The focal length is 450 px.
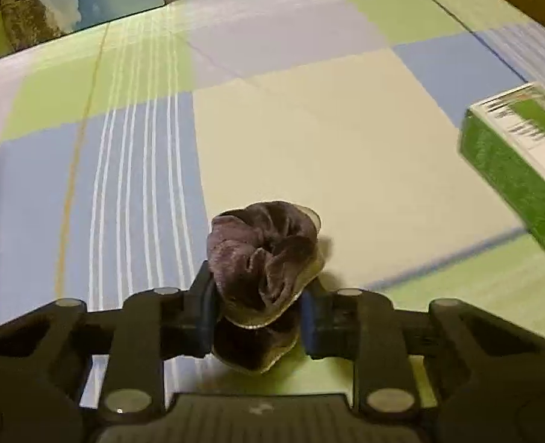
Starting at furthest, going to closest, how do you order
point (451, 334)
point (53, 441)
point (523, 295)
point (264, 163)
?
point (264, 163) → point (523, 295) → point (451, 334) → point (53, 441)

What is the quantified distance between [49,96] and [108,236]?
162mm

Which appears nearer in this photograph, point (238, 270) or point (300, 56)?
point (238, 270)

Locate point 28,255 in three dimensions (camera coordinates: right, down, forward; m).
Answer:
(-0.125, 0.021, 0.208)

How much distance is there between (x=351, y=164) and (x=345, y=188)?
0.017 meters

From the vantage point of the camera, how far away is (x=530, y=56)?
0.920 ft

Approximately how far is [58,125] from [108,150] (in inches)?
2.27

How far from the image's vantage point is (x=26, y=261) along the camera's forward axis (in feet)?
0.675

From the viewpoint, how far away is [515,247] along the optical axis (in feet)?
0.608

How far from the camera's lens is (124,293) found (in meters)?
0.192

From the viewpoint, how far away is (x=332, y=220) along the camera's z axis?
20.8 cm

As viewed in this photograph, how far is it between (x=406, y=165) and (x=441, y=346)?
15.3 cm

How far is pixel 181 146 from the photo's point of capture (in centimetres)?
25.1

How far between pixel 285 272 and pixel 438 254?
0.090 metres

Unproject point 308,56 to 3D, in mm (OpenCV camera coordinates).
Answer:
(25, -115, 300)

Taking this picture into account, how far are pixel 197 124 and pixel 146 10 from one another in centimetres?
20.1

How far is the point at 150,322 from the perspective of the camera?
0.296 feet

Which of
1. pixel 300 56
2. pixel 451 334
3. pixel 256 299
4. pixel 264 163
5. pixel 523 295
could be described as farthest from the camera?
pixel 300 56

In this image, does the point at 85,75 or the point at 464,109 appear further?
the point at 85,75

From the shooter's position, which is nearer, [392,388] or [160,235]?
[392,388]

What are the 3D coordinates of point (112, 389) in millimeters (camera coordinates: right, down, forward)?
(-25, 28, 66)

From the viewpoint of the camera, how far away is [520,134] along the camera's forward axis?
0.187m

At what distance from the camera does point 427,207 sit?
8.13 inches
